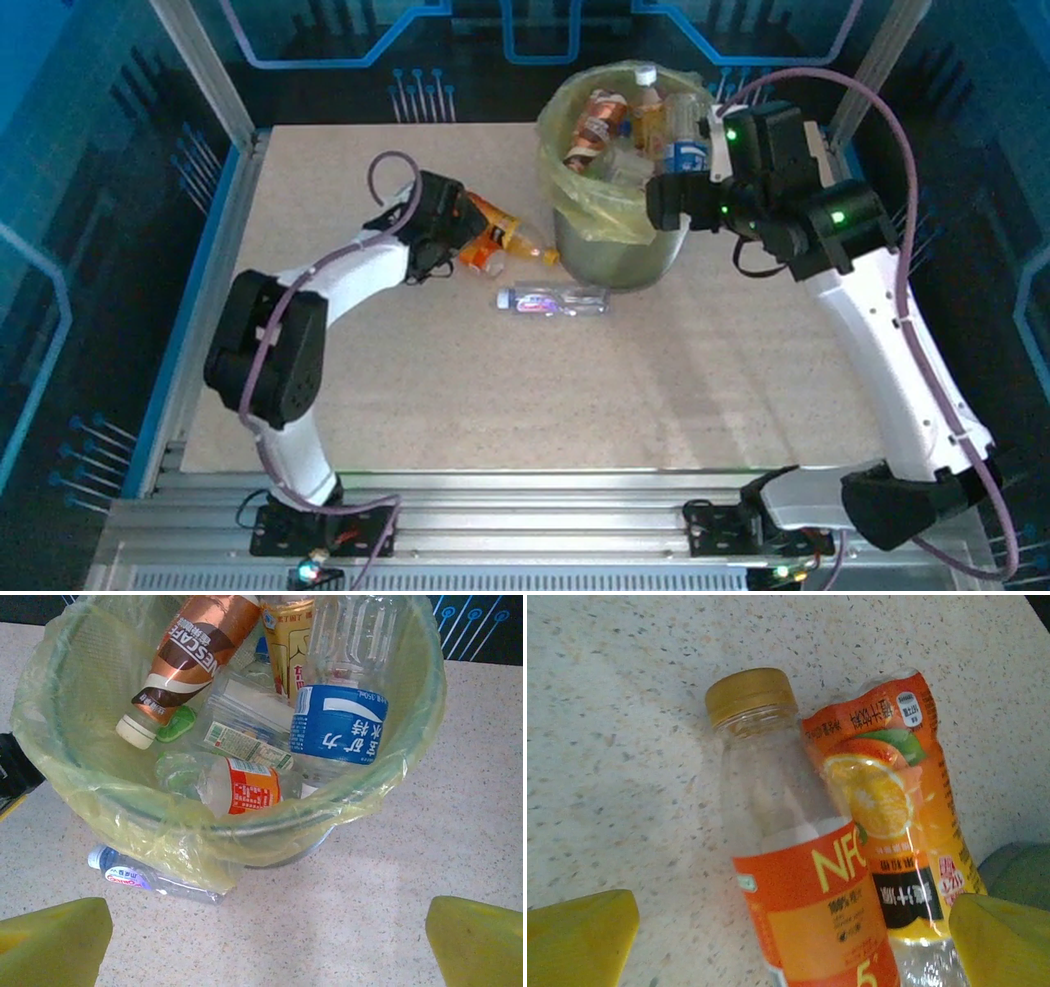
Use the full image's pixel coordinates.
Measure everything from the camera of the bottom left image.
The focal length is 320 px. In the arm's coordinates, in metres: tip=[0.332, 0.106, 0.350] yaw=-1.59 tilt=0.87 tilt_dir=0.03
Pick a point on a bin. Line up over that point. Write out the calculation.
Bin: at (49, 750)
Where the gripper would land: (281, 929)
Offset right in the picture ≈ -0.122 m
Offset up in the picture ≈ 0.087 m
Picture right, in the arm's axes = (cos(yaw), sin(yaw)) = (cos(-1.59), sin(-1.59)) = (-0.019, -1.000)
Picture up, in the arm's axes = (-sin(yaw), cos(yaw)) = (1.000, -0.019)
Move = offset right × picture right + offset up × picture up = -0.122 × (-0.019, -1.000) + 0.087 × (1.000, -0.019) = (0.089, 0.120) m
Goal = tip + move = (0.332, 0.106) + (0.089, 0.120) = (0.421, 0.226) m
Length of the move = √(0.089² + 0.120²) = 0.149 m
Lined up already (within 0.02 m)? 0.149 ≥ 0.02, so no
